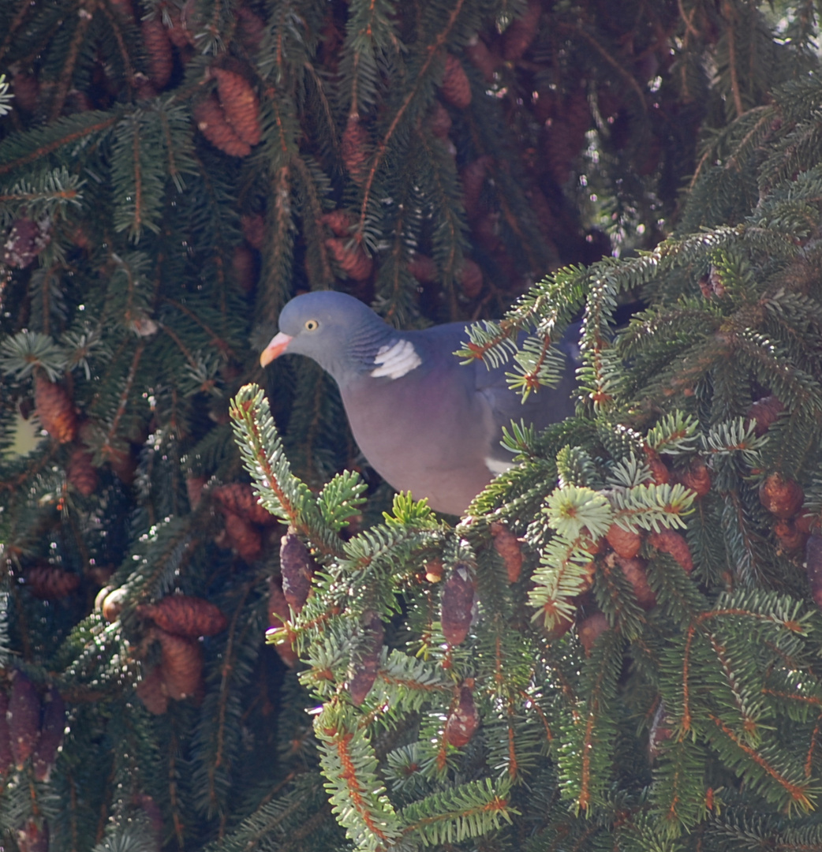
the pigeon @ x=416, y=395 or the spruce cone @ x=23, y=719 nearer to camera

the spruce cone

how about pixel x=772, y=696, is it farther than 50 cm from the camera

yes

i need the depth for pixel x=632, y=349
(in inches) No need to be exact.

roughly 29 in

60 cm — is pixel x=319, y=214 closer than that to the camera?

no

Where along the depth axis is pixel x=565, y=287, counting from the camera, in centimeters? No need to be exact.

roughly 73 cm

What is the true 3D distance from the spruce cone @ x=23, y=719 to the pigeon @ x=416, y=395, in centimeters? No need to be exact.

roughly 32 cm

